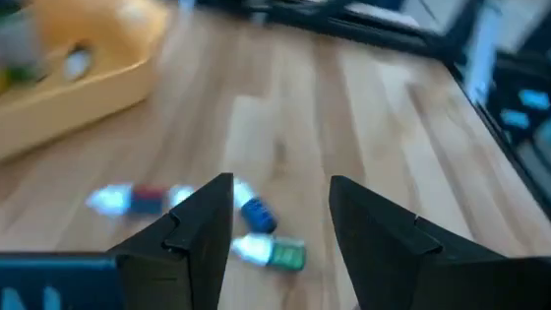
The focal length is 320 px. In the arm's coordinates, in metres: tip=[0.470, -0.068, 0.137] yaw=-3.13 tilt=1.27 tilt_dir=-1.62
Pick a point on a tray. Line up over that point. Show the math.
Tray: at (91, 85)
Where the gripper would land: below the picture
Offset right in the picture ≈ -0.127 m
Offset up in the picture ≈ 0.136 m
Picture right, in the arm's axes = (cos(yaw), sin(yaw)) = (cos(-3.13), sin(-3.13)) = (-1.000, -0.012)
Picture up, in the arm's axes = (-sin(yaw), cos(yaw)) = (0.012, -1.000)
Move = offset right × picture right + offset up × picture up = -0.127 × (-1.000, -0.012) + 0.136 × (0.012, -1.000) = (0.129, -0.134) m
Target = tip + move = (0.470, -0.068) + (0.129, -0.134) = (0.599, -0.202) m
Distance to move = √(0.129² + (-0.134)²) = 0.186 m
Already lined up (within 0.02 m)? 0.186 ≥ 0.02, so no
